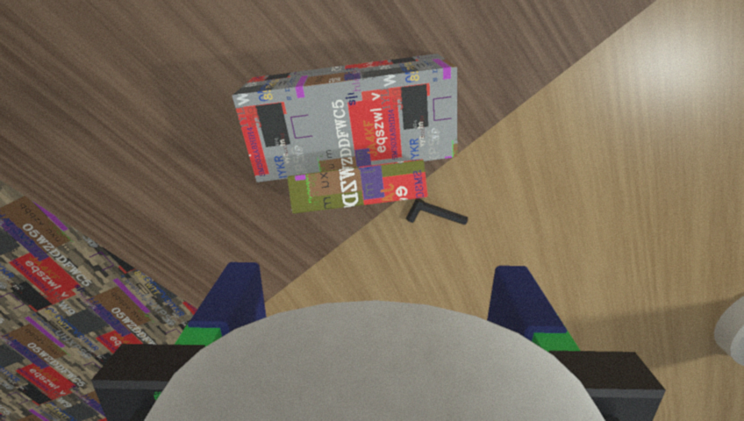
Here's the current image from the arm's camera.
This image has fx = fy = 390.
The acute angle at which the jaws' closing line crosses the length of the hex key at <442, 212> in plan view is 22 deg.
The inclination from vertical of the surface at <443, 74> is 90 deg.
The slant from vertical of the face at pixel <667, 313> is 90 deg.
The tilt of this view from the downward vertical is 29 deg.
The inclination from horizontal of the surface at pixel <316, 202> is 26 deg.
